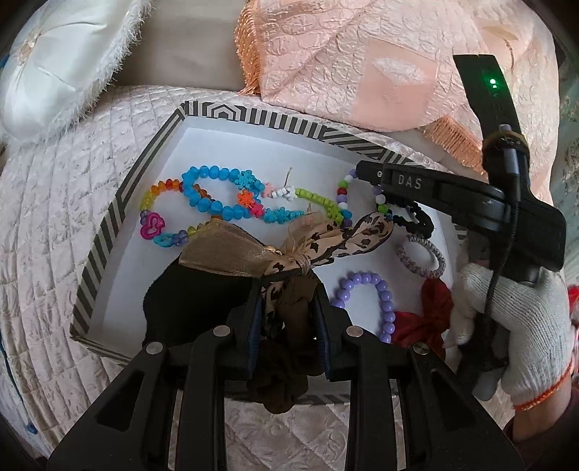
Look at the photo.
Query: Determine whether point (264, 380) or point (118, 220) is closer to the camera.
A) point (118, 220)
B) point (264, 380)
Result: B
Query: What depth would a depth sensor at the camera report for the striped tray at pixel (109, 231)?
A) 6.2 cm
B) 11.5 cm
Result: B
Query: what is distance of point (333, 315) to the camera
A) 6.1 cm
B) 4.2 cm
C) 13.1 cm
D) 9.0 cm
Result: D
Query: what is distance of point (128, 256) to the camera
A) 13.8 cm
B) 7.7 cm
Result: A
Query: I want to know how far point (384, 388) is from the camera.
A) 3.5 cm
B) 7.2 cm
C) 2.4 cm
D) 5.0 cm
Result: D
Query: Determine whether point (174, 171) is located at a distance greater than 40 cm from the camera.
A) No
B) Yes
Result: A
